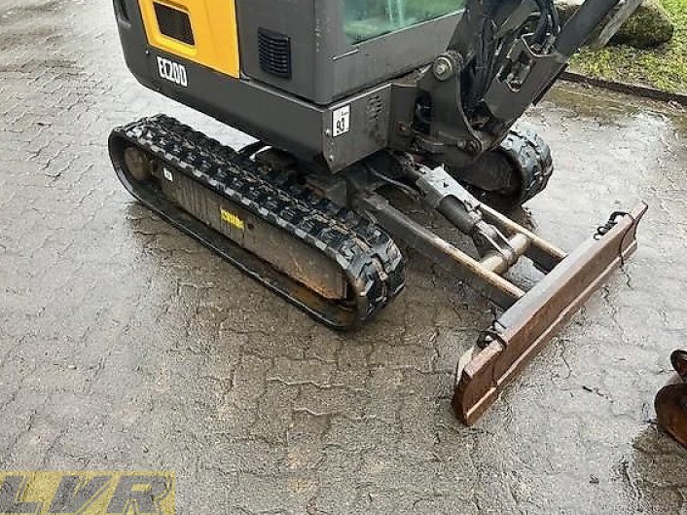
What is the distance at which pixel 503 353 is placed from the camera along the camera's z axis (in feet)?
9.54

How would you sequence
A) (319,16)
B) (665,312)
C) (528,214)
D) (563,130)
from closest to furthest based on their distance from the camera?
(319,16)
(665,312)
(528,214)
(563,130)

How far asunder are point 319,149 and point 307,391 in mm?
1012

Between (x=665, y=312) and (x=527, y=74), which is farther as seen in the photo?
(x=665, y=312)

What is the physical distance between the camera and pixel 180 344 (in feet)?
11.0

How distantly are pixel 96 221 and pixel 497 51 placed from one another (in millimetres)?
2399

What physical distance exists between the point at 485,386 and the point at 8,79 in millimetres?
4829

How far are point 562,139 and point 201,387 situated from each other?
3.26 meters

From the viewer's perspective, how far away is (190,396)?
309 centimetres

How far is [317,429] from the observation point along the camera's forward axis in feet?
9.71

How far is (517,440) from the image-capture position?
2.93 meters

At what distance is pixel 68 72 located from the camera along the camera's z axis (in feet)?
20.1

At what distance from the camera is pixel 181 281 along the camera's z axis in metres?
3.74

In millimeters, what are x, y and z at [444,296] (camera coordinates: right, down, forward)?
(496, 192, 3689)

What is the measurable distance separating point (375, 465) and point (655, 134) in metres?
3.66

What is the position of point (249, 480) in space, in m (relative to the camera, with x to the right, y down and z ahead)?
(-0.35, 0.82, 2.75)

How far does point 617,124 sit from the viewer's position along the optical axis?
5.45 meters

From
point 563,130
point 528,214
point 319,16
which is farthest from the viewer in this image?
point 563,130

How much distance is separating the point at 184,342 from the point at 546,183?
2.18m

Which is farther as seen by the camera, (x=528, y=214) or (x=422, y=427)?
(x=528, y=214)

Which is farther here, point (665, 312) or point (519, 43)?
point (665, 312)

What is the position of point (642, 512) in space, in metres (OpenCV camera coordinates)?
(1.07, 0.92, 2.67)

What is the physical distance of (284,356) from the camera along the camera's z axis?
3288 mm
